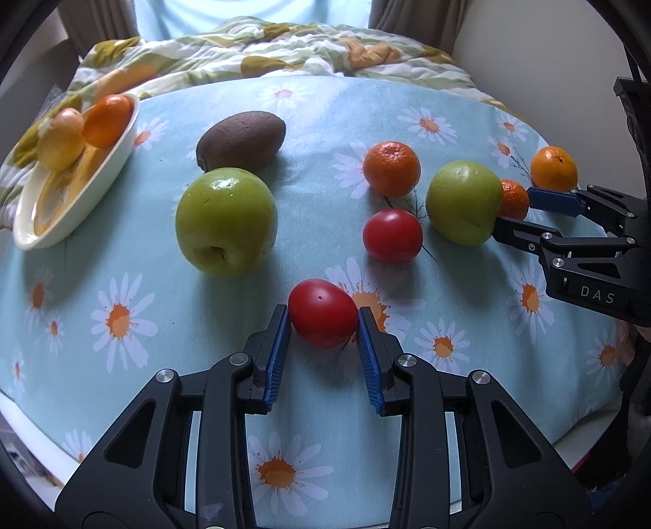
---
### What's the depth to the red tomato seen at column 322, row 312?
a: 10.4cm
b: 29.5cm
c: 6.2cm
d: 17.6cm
a: 10.4cm

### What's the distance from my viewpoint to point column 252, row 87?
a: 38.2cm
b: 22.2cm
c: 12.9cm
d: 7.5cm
b: 22.2cm

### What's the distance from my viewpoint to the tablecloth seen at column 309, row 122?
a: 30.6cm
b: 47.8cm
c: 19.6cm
c: 19.6cm

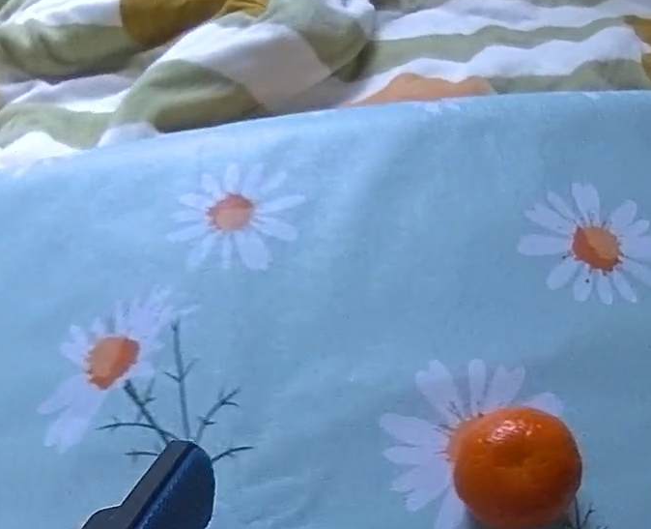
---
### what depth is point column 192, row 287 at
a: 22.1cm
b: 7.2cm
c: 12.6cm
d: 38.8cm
a: 22.1cm

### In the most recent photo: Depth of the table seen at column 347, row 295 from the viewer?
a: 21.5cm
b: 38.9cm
a: 21.5cm

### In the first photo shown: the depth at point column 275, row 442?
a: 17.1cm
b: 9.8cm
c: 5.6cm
b: 9.8cm

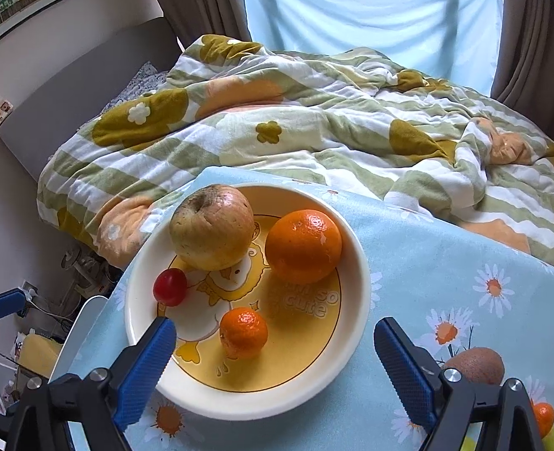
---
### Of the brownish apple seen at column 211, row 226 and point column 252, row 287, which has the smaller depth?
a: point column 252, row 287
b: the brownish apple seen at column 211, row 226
b: the brownish apple seen at column 211, row 226

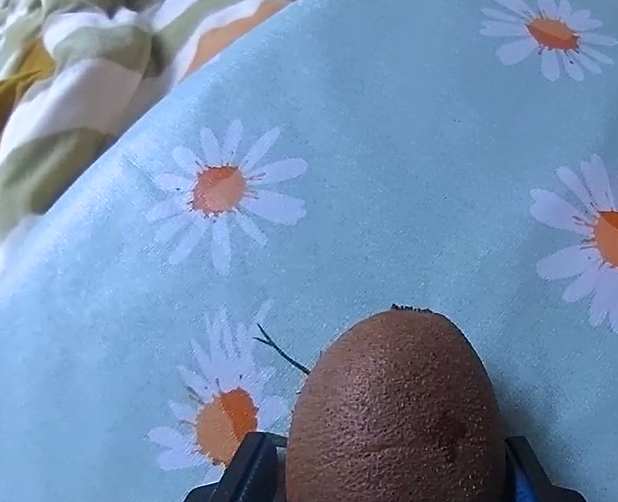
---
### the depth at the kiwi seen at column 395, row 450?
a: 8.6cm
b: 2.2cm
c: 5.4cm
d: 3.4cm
a: 8.6cm

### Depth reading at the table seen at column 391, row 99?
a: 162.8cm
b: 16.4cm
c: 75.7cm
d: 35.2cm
b: 16.4cm

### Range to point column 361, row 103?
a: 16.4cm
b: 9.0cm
a: 16.4cm

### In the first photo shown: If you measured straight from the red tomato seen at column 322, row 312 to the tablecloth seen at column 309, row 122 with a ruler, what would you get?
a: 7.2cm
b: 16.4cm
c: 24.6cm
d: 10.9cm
b: 16.4cm

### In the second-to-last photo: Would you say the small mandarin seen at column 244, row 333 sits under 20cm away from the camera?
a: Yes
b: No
a: Yes

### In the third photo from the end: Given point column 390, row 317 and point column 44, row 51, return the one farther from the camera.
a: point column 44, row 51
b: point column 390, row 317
a: point column 44, row 51

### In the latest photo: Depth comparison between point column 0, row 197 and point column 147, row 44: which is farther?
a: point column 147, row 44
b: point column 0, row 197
a: point column 147, row 44

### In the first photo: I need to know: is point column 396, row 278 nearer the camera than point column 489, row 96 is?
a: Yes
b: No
a: Yes

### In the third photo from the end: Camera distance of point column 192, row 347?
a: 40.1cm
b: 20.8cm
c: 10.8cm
b: 20.8cm

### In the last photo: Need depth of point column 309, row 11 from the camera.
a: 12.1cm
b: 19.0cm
b: 19.0cm

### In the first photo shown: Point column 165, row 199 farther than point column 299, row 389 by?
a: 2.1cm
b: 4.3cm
b: 4.3cm

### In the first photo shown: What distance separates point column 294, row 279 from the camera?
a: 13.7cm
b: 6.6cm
a: 13.7cm

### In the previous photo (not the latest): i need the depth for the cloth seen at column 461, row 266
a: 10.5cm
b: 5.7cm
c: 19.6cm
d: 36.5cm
c: 19.6cm

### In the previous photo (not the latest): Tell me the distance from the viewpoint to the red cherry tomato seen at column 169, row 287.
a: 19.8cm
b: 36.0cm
a: 19.8cm

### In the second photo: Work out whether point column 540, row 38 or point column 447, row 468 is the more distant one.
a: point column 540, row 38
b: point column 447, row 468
a: point column 540, row 38

